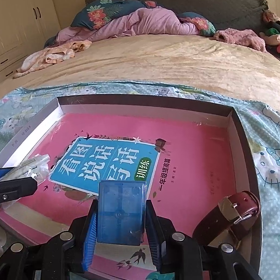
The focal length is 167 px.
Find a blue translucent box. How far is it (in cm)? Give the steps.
Location: (120, 213)
Edges: (98, 211), (144, 213)
Size in the image = √((144 − 98)² + (213 − 211)²) = 46 px
Real size ≈ 2.8 cm
Depth = focal length × real size ÷ size in the image = 167 × 2.8 ÷ 46 = 10.2 cm
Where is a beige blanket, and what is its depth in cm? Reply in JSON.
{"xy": [150, 59], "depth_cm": 46.8}
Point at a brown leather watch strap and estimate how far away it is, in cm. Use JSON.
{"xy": [231, 216], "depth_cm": 6.6}
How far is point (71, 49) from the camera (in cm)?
79.4
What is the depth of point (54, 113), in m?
0.28
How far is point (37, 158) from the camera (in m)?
0.16
